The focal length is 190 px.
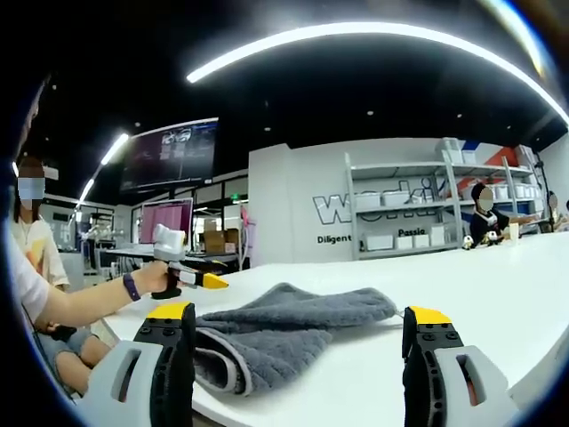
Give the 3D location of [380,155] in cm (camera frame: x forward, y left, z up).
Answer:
(278.8, -141.6, 112.6)

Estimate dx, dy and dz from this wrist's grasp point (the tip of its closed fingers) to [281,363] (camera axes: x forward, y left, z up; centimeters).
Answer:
(1.5, 2.5, -7.8)

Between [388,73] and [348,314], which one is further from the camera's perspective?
[388,73]

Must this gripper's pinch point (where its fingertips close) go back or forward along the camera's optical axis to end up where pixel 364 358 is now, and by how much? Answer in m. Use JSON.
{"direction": "forward", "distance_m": 0.046}

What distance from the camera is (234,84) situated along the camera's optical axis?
181.6cm

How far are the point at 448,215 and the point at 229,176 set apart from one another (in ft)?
14.187

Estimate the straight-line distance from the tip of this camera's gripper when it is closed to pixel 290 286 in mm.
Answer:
324

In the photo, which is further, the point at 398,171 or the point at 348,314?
the point at 398,171

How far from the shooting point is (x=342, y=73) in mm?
1719

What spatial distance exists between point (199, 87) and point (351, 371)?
2.784 meters

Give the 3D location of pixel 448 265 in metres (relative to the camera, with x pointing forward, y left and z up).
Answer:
(0.577, -0.630, -0.177)

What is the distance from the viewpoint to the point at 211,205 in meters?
4.033

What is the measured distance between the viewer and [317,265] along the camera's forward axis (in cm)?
114.2

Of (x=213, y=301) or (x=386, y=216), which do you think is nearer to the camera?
(x=213, y=301)

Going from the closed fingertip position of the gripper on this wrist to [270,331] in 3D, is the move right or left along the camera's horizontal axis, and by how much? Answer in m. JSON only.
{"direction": "left", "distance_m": 0.046}

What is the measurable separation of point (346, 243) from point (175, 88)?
10.809ft

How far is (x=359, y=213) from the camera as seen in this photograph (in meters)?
2.657

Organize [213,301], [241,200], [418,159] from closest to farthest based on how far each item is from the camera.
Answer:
1. [213,301]
2. [418,159]
3. [241,200]

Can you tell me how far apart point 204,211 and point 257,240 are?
6.524ft

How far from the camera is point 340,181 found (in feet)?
9.493

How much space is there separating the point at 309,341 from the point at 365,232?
271.6 centimetres

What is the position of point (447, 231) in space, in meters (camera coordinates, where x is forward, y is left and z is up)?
(1.990, -2.094, -0.126)

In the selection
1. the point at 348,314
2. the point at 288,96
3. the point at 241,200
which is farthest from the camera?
the point at 241,200

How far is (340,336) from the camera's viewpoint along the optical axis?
0.244 metres

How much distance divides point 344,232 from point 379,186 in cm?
91.4

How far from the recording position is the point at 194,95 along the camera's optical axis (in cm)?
182.6

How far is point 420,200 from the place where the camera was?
201.5 centimetres
